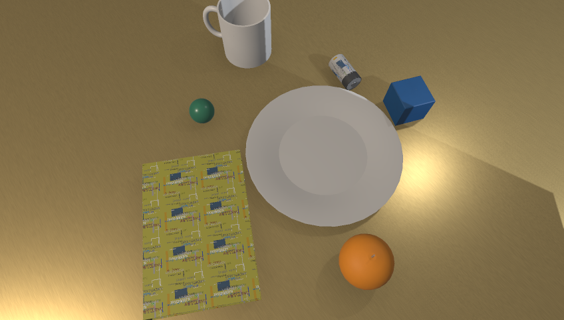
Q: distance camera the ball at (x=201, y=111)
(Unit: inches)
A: 22.7 inches
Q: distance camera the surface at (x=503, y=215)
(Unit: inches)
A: 21.5 inches
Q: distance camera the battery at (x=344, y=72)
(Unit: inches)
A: 24.6 inches
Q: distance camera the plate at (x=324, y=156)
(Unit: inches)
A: 22.9 inches
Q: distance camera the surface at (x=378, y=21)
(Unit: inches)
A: 28.4 inches
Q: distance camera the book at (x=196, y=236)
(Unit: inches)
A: 19.5 inches
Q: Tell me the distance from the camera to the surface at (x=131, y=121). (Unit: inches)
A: 24.1 inches
